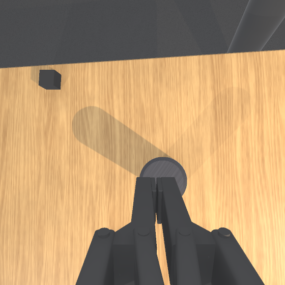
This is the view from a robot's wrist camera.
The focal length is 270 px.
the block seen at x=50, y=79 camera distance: 437 millimetres.
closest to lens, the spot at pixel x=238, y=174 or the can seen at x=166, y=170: The can seen at x=166, y=170.
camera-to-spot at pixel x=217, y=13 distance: 1153 millimetres.
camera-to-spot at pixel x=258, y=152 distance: 409 millimetres.
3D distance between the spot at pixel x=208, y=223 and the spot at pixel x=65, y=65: 352 millimetres.
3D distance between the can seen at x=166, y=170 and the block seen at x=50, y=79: 264 millimetres.
